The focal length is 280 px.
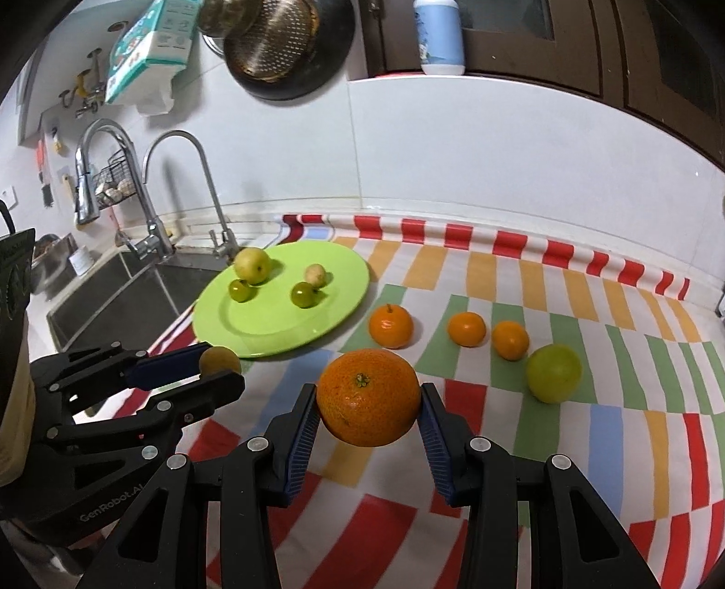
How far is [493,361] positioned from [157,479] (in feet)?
0.820

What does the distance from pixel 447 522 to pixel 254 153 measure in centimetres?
56.2

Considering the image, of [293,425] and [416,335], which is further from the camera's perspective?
[416,335]

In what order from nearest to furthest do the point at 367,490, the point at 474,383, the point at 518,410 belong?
the point at 367,490 → the point at 518,410 → the point at 474,383

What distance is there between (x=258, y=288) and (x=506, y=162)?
14.39 inches

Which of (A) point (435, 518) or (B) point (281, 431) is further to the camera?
(A) point (435, 518)

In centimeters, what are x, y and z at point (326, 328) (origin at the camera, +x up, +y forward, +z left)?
(-3.1, 26.0, 3.4)

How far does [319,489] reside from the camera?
158 millimetres

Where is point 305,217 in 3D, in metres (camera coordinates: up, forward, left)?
(0.128, 0.453, 0.094)

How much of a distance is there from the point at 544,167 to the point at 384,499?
1.317 feet

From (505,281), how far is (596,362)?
0.495 feet

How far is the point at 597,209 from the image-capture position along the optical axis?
0.281 metres

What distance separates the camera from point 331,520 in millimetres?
139

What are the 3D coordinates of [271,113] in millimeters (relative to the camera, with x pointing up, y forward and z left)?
(299, 381, 149)

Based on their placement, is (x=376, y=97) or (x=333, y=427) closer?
(x=333, y=427)

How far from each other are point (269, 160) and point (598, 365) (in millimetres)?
550

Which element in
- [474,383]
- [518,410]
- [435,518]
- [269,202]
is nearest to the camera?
[435,518]

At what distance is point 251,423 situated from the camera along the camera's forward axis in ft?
0.668

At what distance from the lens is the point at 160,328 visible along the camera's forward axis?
34.8cm

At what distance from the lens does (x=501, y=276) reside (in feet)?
1.078

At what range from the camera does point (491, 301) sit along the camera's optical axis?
0.293 m

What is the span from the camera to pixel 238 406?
0.713 feet

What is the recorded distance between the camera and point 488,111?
0.278 meters
